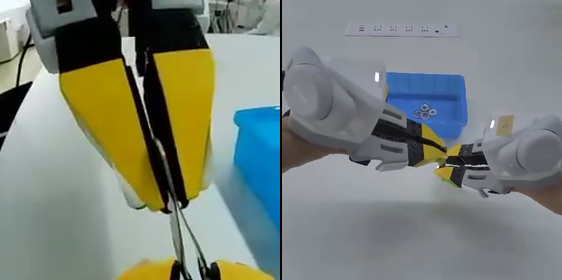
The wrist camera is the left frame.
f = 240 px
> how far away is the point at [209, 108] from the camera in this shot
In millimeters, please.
72 millimeters
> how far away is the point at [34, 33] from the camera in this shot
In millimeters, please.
82 millimeters
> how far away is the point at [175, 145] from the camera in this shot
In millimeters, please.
70 millimeters
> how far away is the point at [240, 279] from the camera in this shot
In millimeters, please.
77 millimeters
